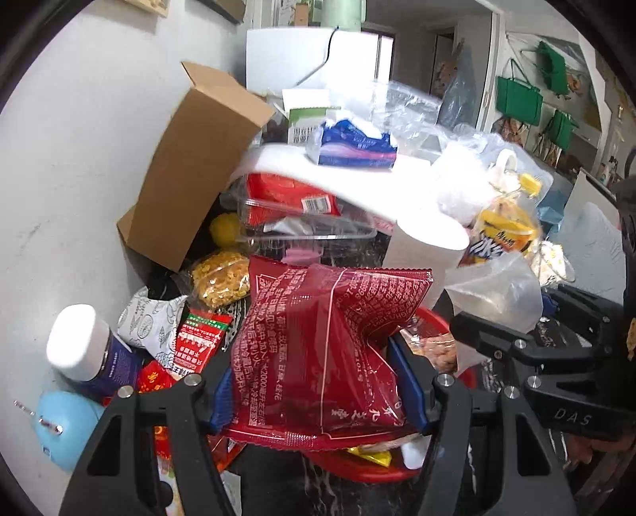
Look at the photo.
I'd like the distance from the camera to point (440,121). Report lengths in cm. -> Approximately 157.1 centimeters.
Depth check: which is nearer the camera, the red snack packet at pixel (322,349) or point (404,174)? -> the red snack packet at pixel (322,349)
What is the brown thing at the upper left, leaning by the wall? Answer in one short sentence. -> It is an open cardboard box.
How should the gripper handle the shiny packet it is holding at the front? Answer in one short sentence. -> Hold it gently but securely, so the wrapper doesn't burst and the contents aren't crushed.
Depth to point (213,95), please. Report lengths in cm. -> 17.3 centimeters from the camera.
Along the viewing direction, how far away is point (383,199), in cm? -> That's 31.6 centimeters.
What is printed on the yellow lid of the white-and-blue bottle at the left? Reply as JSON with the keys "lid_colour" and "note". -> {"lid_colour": "white", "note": "The bottle's lid is white, not yellow, and no print can be made out on it."}
